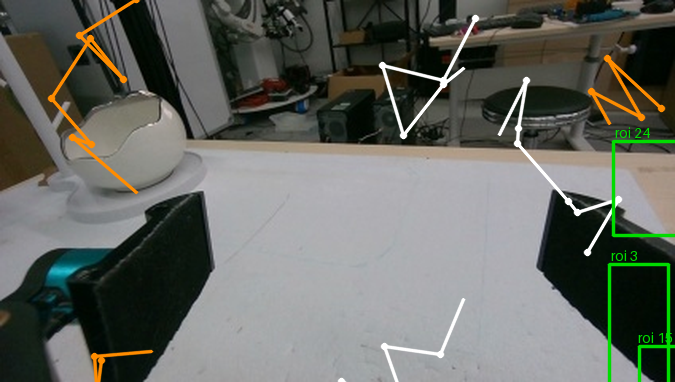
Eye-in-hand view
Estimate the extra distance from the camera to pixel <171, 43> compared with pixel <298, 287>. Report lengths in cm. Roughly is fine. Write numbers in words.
Two hundred six centimetres
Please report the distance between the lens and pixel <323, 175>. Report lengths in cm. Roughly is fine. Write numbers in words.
Forty-one centimetres
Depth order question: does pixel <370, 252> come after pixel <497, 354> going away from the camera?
Yes
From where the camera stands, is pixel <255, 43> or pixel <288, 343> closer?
Pixel <288, 343>
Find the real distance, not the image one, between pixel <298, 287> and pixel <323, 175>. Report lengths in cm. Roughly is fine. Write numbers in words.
Eighteen centimetres
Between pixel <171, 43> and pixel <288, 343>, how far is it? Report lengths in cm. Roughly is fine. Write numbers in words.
Two hundred sixty-one centimetres
